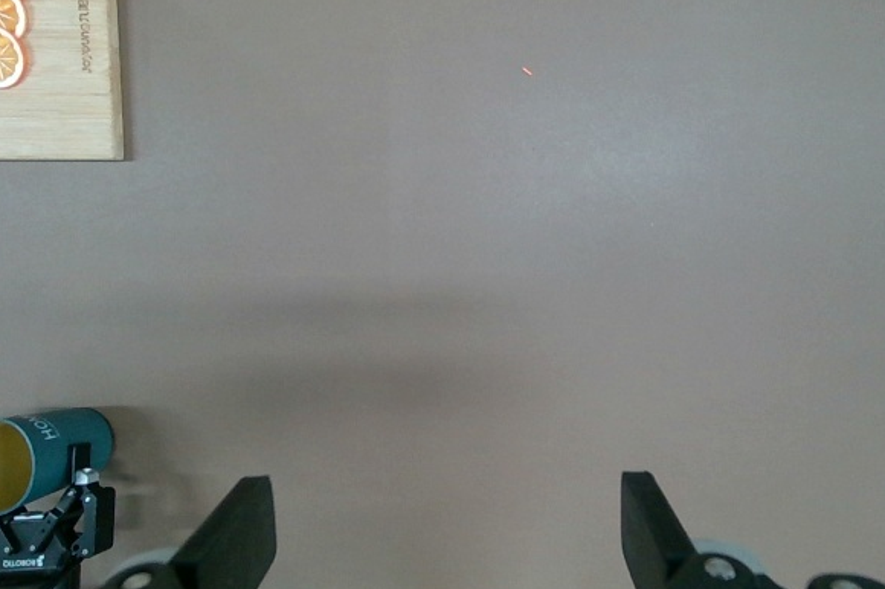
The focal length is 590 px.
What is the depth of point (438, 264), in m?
0.601
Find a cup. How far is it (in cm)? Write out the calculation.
Location: (49, 453)
Edges: (44, 412), (57, 490)
Apparent span = sqrt((57 - 44)^2 + (490 - 412)^2) = 79 px
Physical span ≈ 7.8 cm
Depth = focal length * physical span / apparent span = 590 * 7.8 / 79 = 58.3 cm
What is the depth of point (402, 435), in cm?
62.2
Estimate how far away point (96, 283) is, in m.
0.619
